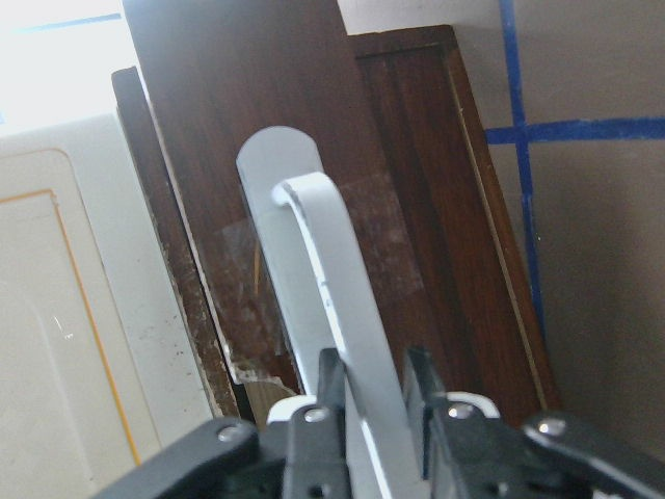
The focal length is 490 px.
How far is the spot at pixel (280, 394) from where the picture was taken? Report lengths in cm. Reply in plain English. The spot at pixel (280, 394) appears at a camera distance of 19 centimeters.
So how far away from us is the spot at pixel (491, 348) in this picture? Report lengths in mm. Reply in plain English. The range from the camera to the spot at pixel (491, 348) is 301 millimeters.
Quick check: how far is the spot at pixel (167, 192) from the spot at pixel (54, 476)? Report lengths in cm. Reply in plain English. The distance of the spot at pixel (167, 192) from the spot at pixel (54, 476) is about 15 centimeters.
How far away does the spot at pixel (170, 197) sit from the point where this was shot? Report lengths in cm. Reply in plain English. Relative to the camera, the spot at pixel (170, 197) sits at a depth of 25 centimeters.
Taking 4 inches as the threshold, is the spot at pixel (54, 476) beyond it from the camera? yes
